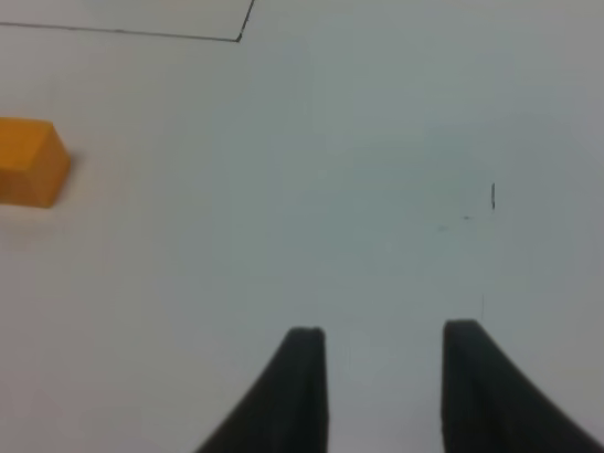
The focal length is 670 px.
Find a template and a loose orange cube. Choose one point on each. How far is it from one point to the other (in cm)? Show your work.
Template: pixel (188, 6), depth ≈ 55.8 cm
Loose orange cube: pixel (32, 160), depth ≈ 41.2 cm
Difference across the image ≈ 14.6 cm
Depth difference = 55.8 - 41.2 = 14.6 cm
Distance = √(difference across the image² + depth difference²) = √(14.6² + 14.6²) = 20.6 cm
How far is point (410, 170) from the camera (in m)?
0.455
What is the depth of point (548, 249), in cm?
41.9
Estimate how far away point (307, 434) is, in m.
0.091
